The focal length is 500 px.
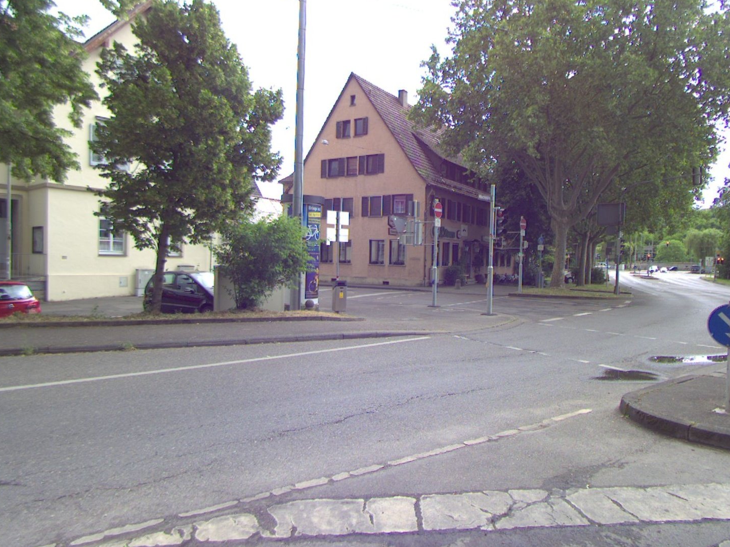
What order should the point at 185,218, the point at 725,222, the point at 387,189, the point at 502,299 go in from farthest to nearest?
the point at 725,222 → the point at 387,189 → the point at 502,299 → the point at 185,218

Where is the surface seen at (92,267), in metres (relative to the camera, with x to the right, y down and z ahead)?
(-11.86, -0.26, 21.83)

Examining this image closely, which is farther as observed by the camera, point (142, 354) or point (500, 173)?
point (500, 173)

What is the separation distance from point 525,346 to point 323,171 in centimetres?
2924

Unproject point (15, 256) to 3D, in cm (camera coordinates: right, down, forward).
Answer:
(-1508, -73, 2166)

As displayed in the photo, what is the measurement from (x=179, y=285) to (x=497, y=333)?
10.3 metres

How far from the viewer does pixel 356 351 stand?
8.50m

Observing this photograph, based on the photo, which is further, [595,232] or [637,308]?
[595,232]

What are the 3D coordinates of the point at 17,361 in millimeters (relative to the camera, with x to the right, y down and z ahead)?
(-4752, 1153, 6883)

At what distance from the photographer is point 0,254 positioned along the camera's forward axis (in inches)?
869

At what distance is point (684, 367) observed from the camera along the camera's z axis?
7898 mm

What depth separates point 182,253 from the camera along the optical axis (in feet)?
82.0

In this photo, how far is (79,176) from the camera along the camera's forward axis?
2121 centimetres

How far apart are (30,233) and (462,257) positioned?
2648 cm

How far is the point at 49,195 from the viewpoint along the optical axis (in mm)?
20442

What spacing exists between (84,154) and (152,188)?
44.4ft

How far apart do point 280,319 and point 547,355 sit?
5.65 m

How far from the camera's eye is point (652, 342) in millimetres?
10219

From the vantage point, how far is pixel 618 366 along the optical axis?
7856 mm

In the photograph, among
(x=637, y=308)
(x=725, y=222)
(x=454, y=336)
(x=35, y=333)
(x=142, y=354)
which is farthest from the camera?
(x=725, y=222)

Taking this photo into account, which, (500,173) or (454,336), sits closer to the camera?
(454,336)

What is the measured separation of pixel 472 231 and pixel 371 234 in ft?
31.4

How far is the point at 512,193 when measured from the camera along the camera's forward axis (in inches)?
1505
